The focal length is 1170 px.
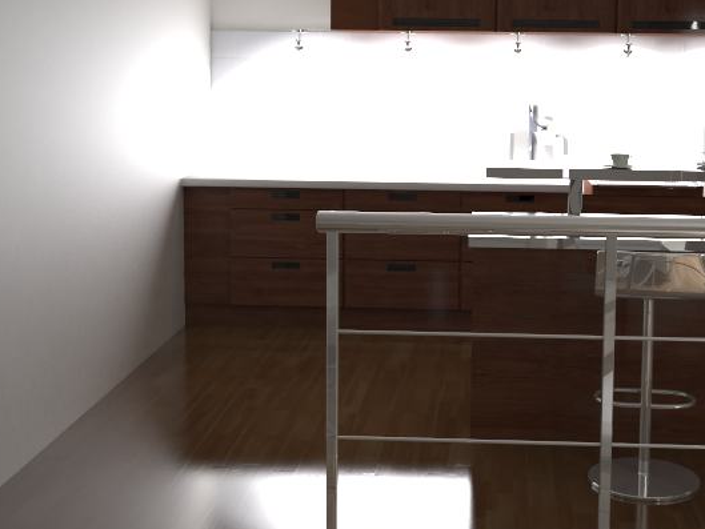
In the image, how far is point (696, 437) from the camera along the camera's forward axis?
4.44 m

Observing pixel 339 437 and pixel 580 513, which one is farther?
pixel 580 513

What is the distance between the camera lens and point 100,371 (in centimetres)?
510

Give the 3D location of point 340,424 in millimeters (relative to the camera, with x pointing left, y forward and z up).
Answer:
(43, 4739, -632)

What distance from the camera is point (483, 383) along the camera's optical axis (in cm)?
451

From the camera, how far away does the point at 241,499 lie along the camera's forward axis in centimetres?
399

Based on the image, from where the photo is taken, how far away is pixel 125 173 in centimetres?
532

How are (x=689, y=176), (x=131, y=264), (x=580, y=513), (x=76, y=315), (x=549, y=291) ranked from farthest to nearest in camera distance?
(x=131, y=264) → (x=76, y=315) → (x=549, y=291) → (x=689, y=176) → (x=580, y=513)

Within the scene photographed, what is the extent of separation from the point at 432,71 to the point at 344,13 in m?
0.81

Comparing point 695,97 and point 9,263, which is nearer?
point 9,263

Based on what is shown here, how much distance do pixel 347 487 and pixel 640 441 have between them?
3.37ft

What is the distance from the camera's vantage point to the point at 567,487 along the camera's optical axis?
13.3 ft

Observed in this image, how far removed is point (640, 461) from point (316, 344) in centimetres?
228

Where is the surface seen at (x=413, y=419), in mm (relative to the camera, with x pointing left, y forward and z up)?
(-253, 4793, -623)

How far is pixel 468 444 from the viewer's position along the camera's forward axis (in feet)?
14.7

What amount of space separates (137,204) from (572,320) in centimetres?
218

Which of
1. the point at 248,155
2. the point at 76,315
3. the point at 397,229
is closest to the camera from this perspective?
the point at 397,229

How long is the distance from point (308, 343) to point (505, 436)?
1.71 m

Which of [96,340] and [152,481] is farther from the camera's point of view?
[96,340]

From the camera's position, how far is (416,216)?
314 centimetres

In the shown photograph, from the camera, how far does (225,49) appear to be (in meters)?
6.73

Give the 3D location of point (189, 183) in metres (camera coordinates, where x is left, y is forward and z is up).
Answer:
(0.85, 6.22, 0.43)

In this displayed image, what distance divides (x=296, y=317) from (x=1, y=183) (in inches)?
99.9
